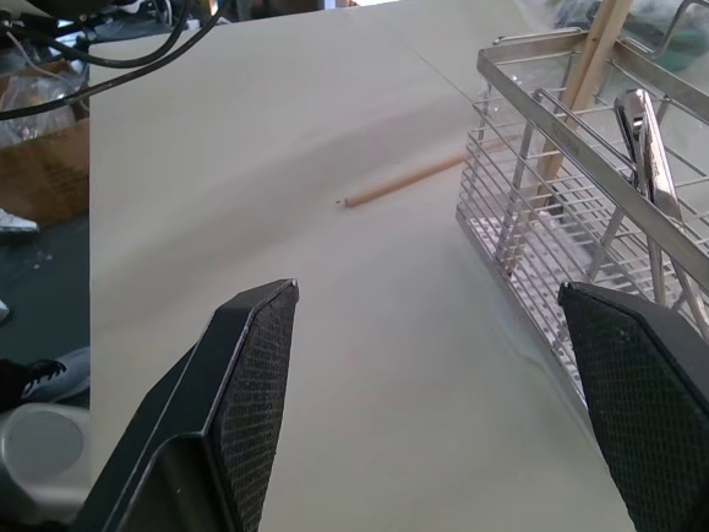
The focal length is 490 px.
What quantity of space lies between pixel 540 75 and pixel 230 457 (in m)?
0.30

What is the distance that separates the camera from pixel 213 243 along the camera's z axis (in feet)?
1.20

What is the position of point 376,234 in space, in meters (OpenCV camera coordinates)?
(0.017, -0.024, 0.372)

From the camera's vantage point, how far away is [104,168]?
437mm

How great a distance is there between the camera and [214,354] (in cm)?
6.8

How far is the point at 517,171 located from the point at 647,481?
0.752 feet

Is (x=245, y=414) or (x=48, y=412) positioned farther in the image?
(x=48, y=412)

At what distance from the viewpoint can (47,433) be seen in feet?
1.33

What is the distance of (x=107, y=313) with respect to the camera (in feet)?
1.06

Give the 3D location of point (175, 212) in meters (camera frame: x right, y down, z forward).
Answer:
(-0.145, -0.043, 0.392)

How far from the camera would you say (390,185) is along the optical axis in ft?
1.36

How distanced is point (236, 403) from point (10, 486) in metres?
0.41

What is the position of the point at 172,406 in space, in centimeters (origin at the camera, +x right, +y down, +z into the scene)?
(-2.3, 1.8, 6.1)

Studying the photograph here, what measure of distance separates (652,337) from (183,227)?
359mm

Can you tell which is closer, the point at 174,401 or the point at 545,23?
the point at 174,401

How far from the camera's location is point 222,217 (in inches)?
15.25

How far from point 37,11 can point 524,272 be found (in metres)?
0.33

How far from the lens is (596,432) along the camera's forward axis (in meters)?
0.09

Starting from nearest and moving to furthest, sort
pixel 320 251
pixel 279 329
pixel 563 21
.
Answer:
pixel 279 329, pixel 320 251, pixel 563 21

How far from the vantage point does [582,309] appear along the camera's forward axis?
9.1 cm

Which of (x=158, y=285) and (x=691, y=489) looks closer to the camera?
(x=691, y=489)

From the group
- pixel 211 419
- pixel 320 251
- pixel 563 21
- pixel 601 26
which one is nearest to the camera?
pixel 211 419

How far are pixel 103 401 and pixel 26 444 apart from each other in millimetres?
172
